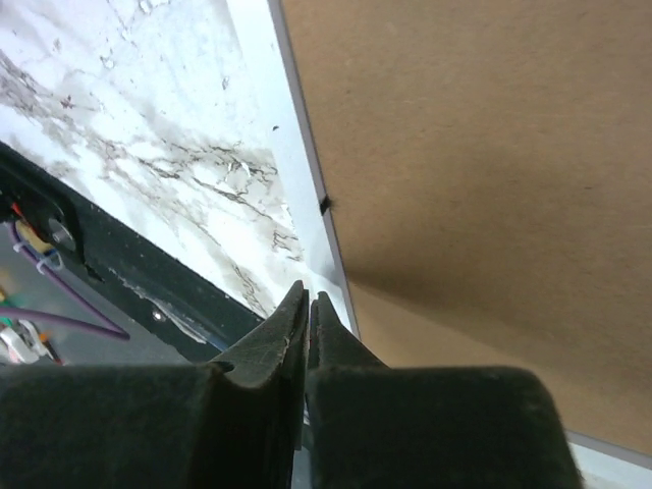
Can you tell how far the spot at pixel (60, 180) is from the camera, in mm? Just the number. 284
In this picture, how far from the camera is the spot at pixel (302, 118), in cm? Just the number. 12.7
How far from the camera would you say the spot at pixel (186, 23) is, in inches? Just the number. 5.7
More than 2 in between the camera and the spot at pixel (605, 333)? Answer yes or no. Yes.
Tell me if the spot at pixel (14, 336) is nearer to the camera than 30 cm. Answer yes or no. No.
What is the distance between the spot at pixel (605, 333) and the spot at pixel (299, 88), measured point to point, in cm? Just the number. 11.7
